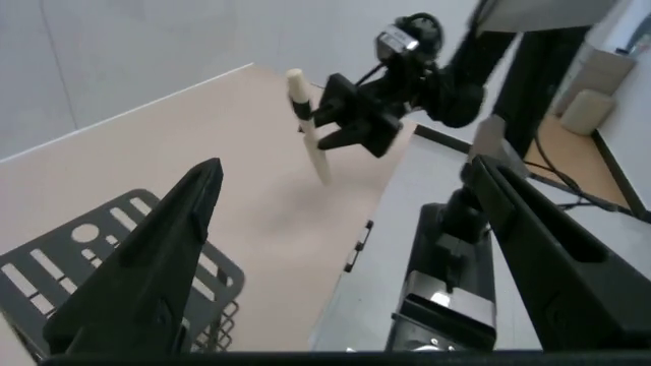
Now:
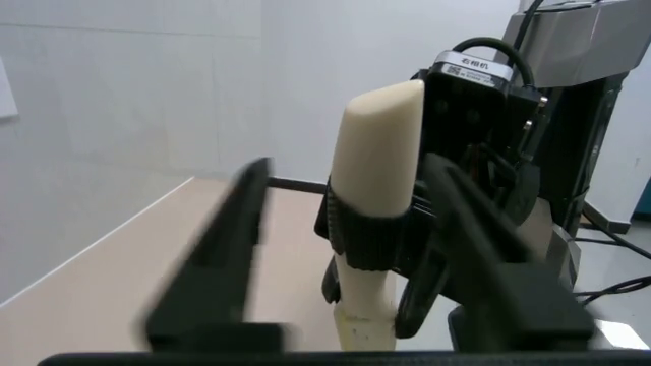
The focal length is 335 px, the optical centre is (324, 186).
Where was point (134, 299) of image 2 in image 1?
[200, 136]
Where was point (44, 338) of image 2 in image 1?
[143, 142]
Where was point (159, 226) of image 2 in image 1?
[222, 93]
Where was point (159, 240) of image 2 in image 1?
[221, 103]
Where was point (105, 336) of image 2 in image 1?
[180, 152]
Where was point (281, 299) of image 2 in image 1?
[303, 165]
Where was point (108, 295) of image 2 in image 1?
[183, 129]
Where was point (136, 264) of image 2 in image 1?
[203, 115]
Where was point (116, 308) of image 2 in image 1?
[188, 138]
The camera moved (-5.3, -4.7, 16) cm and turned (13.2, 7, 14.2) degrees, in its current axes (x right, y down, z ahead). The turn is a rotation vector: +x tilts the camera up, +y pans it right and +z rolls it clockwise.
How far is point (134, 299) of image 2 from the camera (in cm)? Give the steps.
Same point in image 1: (200, 136)
Lens distortion: small
With the camera's turn undone = (200, 136) rotated by (-13.2, -7, -14.2) degrees = (151, 251)
Disparity in y = 251 - 299 = -48 px
Pixels from centre = 251 - 186 = 65 px
Depth = (focal length * move down - pixels from centre * move ahead) / disparity = (335 * (-4.7) - 65 * 16) / (-48) = (-1574.5 - 1040) / (-48) = -2614.5 / (-48) = 54.5 cm
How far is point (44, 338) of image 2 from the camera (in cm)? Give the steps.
Same point in image 1: (143, 142)
Lens distortion: small
With the camera's turn undone = (143, 142) rotated by (-13.2, -7, -14.2) degrees = (88, 274)
Disparity in y = 274 - 338 = -64 px
Pixels from centre = 274 - 186 = 88 px
Depth = (focal length * move down - pixels from centre * move ahead) / disparity = (335 * (-4.7) - 88 * 16) / (-64) = (-1574.5 - 1408) / (-64) = -2982.5 / (-64) = 46.6 cm
